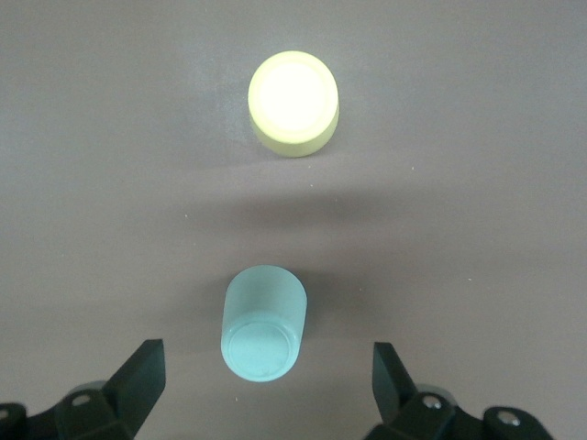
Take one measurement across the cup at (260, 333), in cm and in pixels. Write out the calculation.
Physical size ≈ 9.8 cm
Edge pixels: (254, 381), (271, 265)
Size in the image = √((271 - 254)² + (381 - 265)²) = 117 px
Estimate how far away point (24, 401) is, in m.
0.351
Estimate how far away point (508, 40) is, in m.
0.286
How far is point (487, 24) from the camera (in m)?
0.284
